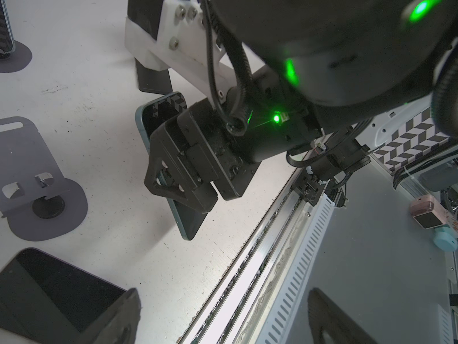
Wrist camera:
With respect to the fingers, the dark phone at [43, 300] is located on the left.
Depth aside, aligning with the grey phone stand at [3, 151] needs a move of 22.3 cm left and 2.4 cm up.
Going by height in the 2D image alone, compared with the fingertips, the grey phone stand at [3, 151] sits higher.
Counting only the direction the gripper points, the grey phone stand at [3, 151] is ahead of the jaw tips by 13.3 cm.
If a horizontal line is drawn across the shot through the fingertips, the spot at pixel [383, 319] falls below it.
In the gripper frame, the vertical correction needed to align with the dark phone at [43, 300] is 12.9 cm down.
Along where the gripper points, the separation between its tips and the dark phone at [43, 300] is 8.1 cm.
